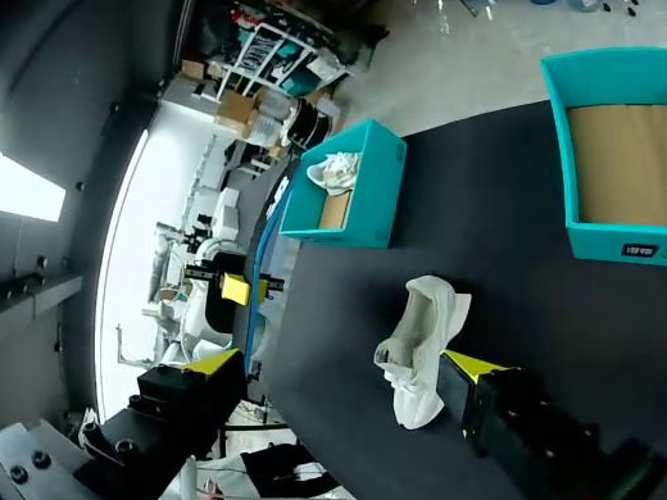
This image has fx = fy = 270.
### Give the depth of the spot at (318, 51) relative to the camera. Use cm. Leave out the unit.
260.4

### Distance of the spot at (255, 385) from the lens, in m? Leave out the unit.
1.910

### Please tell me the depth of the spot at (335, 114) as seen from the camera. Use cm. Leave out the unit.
274.6

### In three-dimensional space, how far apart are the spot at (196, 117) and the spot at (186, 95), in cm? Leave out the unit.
51.4

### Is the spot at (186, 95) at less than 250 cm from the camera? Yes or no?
No

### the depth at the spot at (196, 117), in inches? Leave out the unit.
162.6

